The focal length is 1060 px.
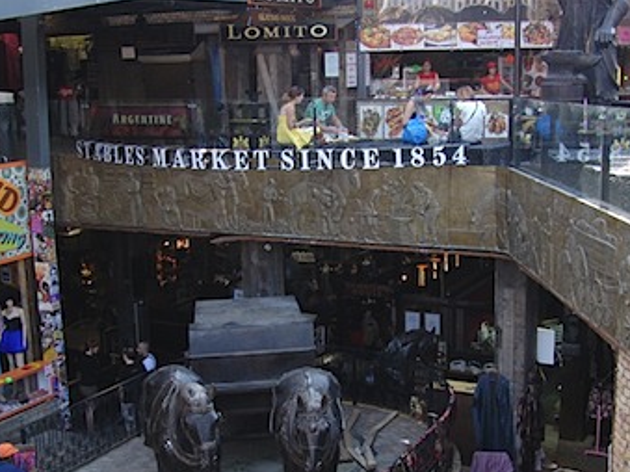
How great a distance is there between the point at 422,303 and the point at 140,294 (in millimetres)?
6505

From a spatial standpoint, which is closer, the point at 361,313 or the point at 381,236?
the point at 381,236

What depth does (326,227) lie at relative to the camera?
1849 cm

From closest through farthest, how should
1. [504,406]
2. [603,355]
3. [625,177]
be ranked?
[625,177] → [504,406] → [603,355]

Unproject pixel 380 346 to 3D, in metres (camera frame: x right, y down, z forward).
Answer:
(1.39, 2.36, 22.49)

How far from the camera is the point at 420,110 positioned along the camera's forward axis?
695 inches

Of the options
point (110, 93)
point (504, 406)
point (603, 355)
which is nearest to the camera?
point (504, 406)

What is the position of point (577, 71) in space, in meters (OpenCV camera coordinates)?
(3.82, -2.39, 15.58)

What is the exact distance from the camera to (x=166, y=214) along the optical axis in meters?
19.8

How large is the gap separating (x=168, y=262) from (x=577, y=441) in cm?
1040

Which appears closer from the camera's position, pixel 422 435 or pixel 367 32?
pixel 422 435

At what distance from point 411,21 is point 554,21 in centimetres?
287

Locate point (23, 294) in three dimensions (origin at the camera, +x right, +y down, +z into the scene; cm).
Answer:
(-536, 108, 1947)

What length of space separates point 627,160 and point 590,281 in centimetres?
171

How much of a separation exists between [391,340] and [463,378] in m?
1.61

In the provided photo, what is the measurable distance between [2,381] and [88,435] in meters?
1.87

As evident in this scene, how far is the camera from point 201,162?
62.7 ft

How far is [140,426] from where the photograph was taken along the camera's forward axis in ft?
57.3

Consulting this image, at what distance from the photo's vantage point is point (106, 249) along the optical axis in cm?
2394

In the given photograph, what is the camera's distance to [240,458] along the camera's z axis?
1676 cm

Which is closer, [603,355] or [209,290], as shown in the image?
[603,355]

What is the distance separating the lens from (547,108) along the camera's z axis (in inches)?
586

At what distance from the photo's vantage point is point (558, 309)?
825 inches
